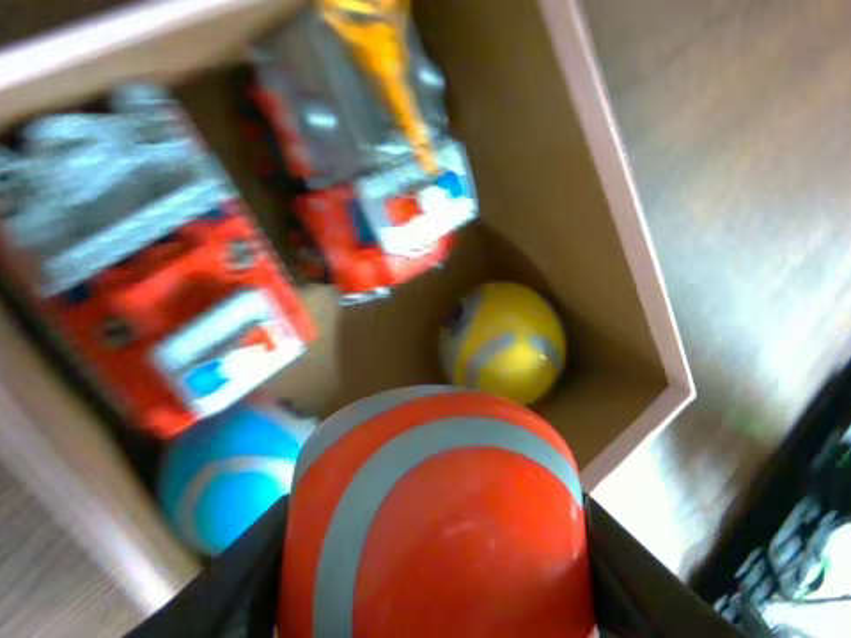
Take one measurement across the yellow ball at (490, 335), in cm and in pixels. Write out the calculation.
True size ≈ 5.2 cm
Opposite edges: (448, 323), (566, 357)
Size in pixels = √((566 - 448)² + (357 - 323)²) = 123 px
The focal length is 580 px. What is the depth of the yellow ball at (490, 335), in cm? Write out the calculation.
Distance from the camera = focal length × true size / size in pixels = 580 × 5.2 / 123 = 24.5 cm
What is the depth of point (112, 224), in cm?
15.5
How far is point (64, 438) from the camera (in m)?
0.13
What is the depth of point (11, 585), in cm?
20.5
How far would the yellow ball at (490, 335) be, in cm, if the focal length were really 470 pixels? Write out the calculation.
Distance from the camera = focal length × true size / size in pixels = 470 × 5.2 / 123 = 19.9 cm
